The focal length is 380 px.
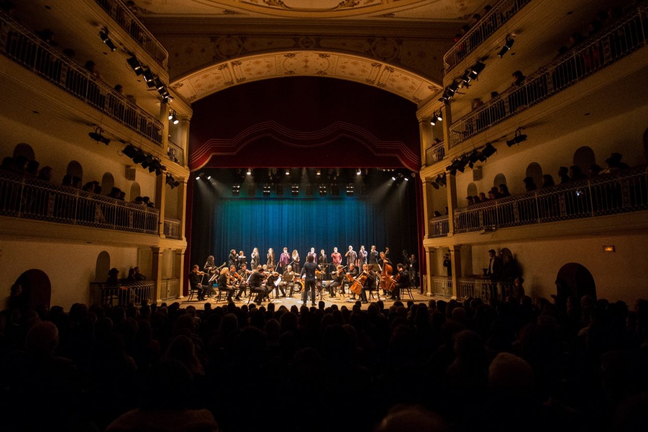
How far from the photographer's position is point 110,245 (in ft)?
40.0

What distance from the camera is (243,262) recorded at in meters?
16.1

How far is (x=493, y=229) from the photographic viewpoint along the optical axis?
11.5 metres

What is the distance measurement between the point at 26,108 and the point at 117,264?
5875 mm

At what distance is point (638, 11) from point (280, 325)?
29.7 ft

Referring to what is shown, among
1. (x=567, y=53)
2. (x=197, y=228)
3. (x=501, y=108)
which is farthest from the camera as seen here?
(x=197, y=228)

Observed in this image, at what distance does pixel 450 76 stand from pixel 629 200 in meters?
7.45

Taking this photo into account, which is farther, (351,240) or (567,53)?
(351,240)

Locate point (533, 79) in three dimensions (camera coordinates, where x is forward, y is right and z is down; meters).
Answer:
(10.43, 5.59, -3.64)

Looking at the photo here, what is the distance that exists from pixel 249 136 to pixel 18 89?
23.6ft

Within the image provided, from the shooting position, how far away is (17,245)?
918cm

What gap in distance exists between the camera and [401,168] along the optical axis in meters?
16.7

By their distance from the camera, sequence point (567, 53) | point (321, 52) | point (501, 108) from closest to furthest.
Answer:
point (567, 53)
point (501, 108)
point (321, 52)

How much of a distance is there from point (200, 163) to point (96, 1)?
236 inches

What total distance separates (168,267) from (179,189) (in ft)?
10.9

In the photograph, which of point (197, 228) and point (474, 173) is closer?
point (474, 173)

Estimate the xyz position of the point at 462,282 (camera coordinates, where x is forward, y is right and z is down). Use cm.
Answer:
(1331, 477, 232)

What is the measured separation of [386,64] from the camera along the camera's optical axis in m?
14.3

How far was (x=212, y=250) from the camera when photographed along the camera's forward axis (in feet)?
66.9

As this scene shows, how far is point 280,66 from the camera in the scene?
49.4ft

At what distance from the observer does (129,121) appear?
458 inches

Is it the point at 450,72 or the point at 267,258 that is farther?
the point at 267,258

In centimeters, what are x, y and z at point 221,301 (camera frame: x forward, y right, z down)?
(1354, -376, 314)
